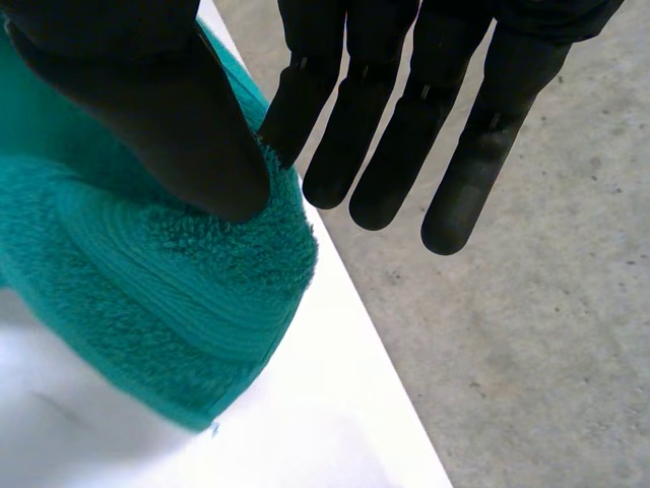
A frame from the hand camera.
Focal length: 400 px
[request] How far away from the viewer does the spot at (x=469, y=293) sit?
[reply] approximately 61.6 centimetres
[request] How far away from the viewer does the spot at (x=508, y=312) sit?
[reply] approximately 58.9 centimetres
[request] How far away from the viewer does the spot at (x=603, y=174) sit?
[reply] approximately 53.5 centimetres
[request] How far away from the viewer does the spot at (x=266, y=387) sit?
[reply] approximately 39.3 centimetres
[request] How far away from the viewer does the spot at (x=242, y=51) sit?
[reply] approximately 83.7 centimetres
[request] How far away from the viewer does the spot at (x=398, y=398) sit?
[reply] approximately 62.0 centimetres
